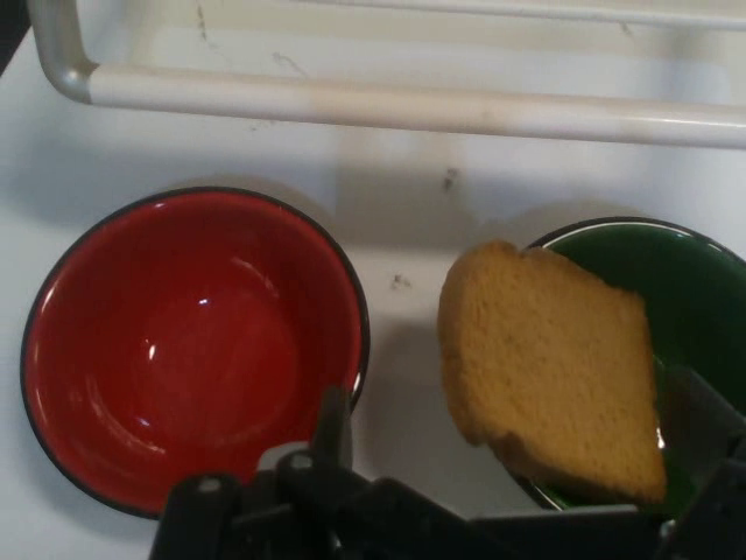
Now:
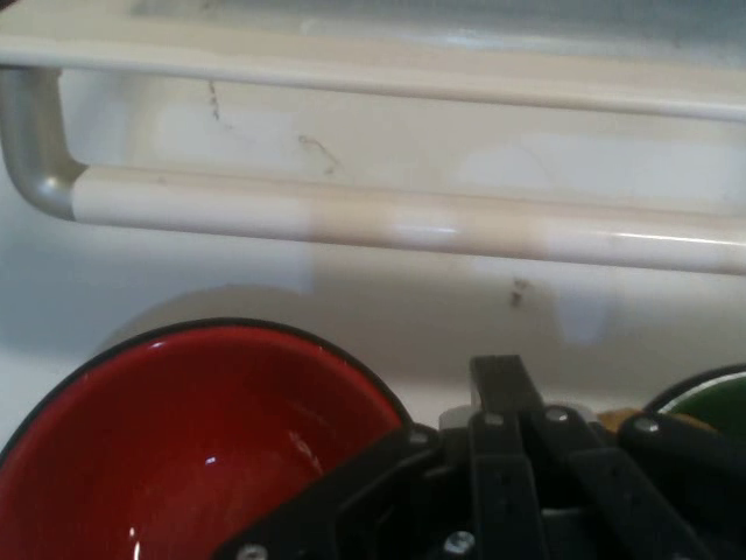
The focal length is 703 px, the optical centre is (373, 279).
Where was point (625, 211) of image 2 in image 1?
[496, 92]
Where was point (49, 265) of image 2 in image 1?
[72, 159]
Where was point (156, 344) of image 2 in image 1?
[159, 205]
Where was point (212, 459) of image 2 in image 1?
[205, 300]
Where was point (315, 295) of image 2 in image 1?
[285, 182]
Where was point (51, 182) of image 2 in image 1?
[73, 75]
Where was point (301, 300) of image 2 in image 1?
[274, 185]
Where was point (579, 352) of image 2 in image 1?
[497, 224]
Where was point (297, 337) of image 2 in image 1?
[262, 199]
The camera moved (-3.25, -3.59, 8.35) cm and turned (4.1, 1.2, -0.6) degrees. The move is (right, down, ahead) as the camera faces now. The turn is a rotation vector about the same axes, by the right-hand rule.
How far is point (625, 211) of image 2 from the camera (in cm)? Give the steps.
In image 1: (496, 92)
Lens distortion: small
Corrected for the turn = (496, 92) rotated by (-4.1, -1.2, 0.6) degrees = (481, 147)
Disparity in x = 481 - 625 = -144 px
Pixels from centre = 481 - 373 = 108 px
Depth = (focal length * move right - pixels from centre * move ahead) / disparity = (703 * (-3.25) - 108 * 8.35) / (-144) = (-2284.75 - 901.8) / (-144) = -3186.55 / (-144) = 22.1 cm
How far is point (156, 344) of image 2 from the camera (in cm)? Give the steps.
In image 1: (159, 205)
Lens distortion: small
Corrected for the turn = (159, 205) rotated by (-4.1, -1.2, 0.6) degrees = (144, 253)
Disparity in y = 253 - 344 = -91 px
Pixels from centre = 253 - 279 = -26 px
Depth = (focal length * move down - pixels from centre * move ahead) / disparity = (703 * (-3.59) - (-26) * 8.35) / (-91) = (-2523.77 - (-217.1)) / (-91) = -2306.67 / (-91) = 25.3 cm
